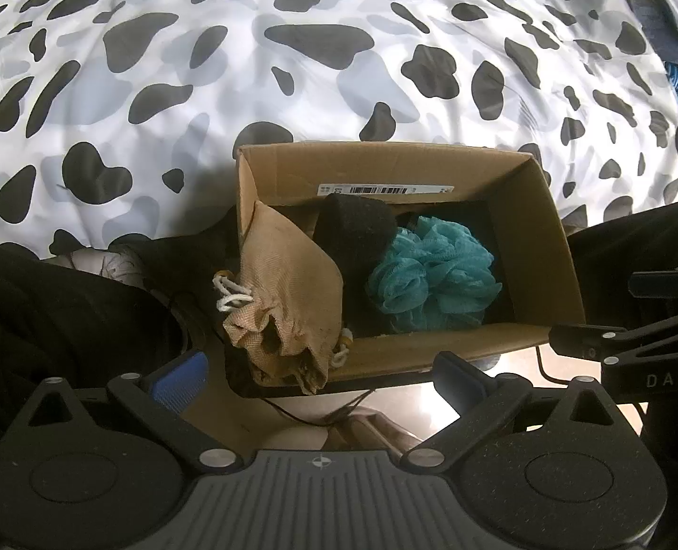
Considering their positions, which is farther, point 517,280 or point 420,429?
point 420,429

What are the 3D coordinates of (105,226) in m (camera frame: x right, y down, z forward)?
(-0.225, -0.047, 0.284)

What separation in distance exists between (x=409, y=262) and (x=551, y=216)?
0.465 ft

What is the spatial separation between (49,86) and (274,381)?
350 millimetres

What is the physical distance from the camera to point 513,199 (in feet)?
1.012

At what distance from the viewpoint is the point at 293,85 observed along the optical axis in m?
0.273

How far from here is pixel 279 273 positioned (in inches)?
7.27

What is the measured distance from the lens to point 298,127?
10.88 inches

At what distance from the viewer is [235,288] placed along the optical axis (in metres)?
0.166

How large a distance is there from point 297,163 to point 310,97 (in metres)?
0.073

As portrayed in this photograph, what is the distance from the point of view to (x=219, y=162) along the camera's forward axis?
0.273 metres

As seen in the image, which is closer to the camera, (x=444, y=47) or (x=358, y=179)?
(x=358, y=179)

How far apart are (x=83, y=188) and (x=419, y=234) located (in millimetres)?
309

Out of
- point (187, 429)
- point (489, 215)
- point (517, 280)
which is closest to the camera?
point (187, 429)

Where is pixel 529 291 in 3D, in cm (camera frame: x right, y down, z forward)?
(17.6, 1.5, 29.0)

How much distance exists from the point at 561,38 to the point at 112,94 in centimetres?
66.1

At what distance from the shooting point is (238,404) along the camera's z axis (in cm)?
51.8

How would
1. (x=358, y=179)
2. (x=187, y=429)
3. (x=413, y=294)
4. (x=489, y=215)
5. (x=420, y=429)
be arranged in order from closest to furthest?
1. (x=187, y=429)
2. (x=413, y=294)
3. (x=358, y=179)
4. (x=489, y=215)
5. (x=420, y=429)

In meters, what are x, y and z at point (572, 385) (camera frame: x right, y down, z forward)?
(0.068, 0.032, 0.082)

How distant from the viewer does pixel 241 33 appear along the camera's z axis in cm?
27.2

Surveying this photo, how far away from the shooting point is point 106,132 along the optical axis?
0.237 m

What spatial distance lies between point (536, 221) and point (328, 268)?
0.651 feet
